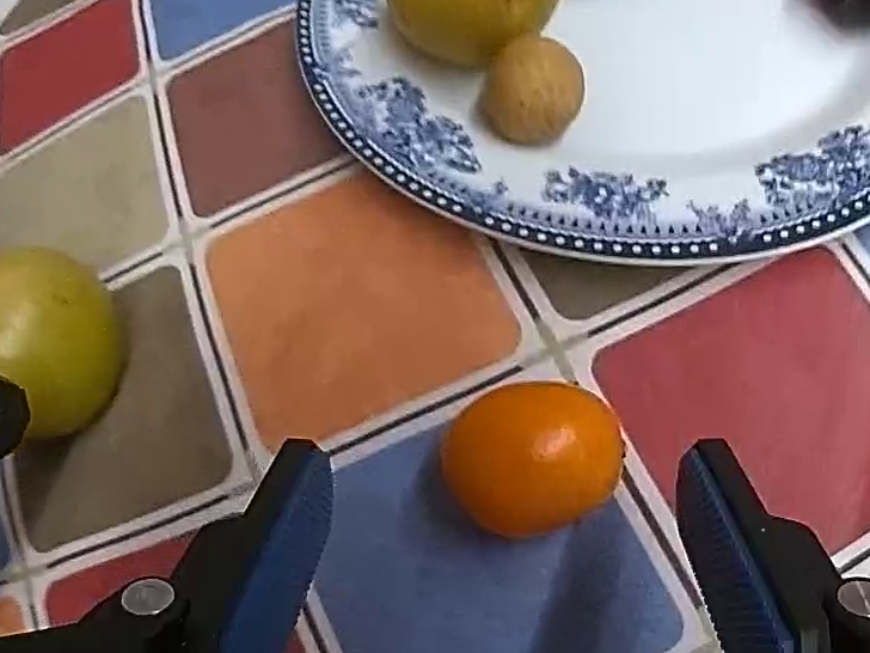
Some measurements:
Query: When the plate at (741, 126) is moved to the yellow-green fruit at (30, 315), does it go right or left in the photo?
Result: Left
Query: If the small brown fruit at (535, 81) were picked up and set down at the plate at (741, 126), which way would it have moved across the image: left or right?
Result: Right
Query: Is the small brown fruit at (535, 81) too wide for a 2 inches grip? Yes or no?
Result: No
Query: In image coordinates, must the yellow-green fruit at (30, 315) move up or down to reach the plate at (741, 126)?
Result: Up
